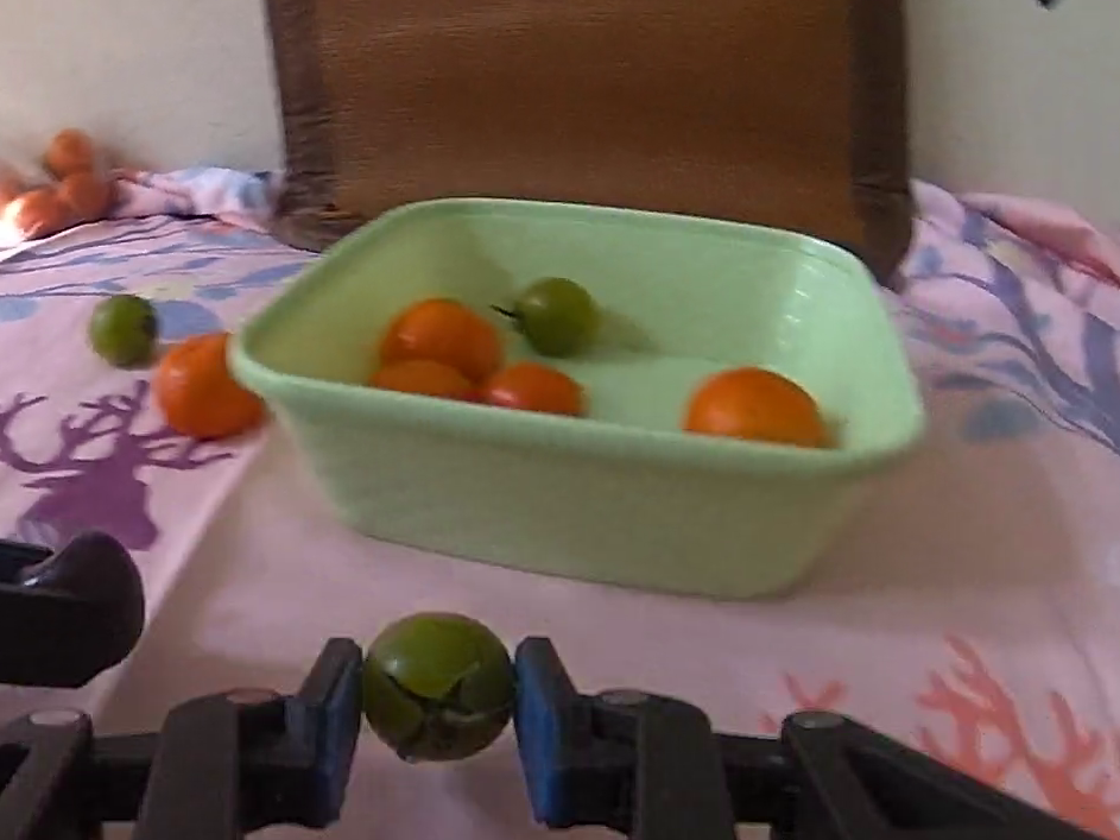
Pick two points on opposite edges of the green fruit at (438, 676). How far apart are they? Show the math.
Real size ~ 2.2 cm
Endpoints: (438, 613), (438, 762)
Size in the image = 762 - 613 = 149 px
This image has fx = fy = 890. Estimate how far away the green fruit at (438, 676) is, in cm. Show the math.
Depth = focal length * real size / size in the image = 890 * 2.2 / 149 = 13.1 cm
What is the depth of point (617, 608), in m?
0.20
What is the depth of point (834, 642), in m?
0.19
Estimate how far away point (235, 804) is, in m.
0.07
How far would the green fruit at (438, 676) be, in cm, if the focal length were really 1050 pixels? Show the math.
Depth = focal length * real size / size in the image = 1050 * 2.2 / 149 = 15.5 cm
